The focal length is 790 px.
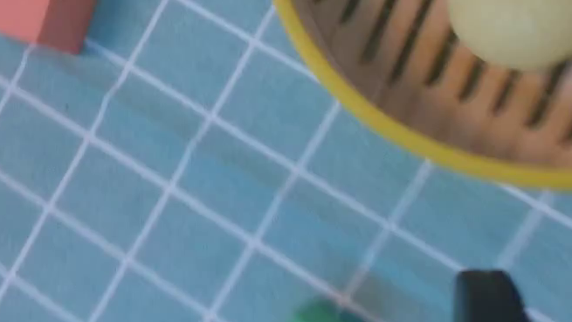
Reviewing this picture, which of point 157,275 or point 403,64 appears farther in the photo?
point 157,275

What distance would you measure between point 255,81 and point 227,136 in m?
0.029

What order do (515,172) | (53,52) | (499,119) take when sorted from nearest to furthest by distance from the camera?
(515,172) → (499,119) → (53,52)

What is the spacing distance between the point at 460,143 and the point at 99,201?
7.22 inches

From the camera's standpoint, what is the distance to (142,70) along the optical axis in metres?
0.385

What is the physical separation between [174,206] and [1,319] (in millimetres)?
112

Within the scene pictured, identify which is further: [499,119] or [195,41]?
[195,41]

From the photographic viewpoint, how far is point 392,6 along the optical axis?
1.039ft

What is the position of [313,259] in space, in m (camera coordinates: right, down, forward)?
(0.013, 0.044, 0.357)

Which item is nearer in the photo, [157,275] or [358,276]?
[358,276]

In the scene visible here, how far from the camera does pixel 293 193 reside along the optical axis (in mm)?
359

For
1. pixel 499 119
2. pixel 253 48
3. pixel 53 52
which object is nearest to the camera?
pixel 499 119

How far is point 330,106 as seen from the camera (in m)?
0.353

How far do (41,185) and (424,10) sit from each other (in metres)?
0.212

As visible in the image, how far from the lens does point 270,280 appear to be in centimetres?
36.4

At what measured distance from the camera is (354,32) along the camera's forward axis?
0.316m

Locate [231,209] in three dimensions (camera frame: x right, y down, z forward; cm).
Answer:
(-2.5, 2.2, 36.9)

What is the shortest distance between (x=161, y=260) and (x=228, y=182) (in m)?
0.050

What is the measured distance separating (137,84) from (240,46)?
0.185 ft

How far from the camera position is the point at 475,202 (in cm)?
33.4

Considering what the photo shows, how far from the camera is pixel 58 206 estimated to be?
400mm

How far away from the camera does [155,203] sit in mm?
382

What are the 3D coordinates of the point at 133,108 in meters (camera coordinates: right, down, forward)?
(-0.074, -0.025, 0.387)
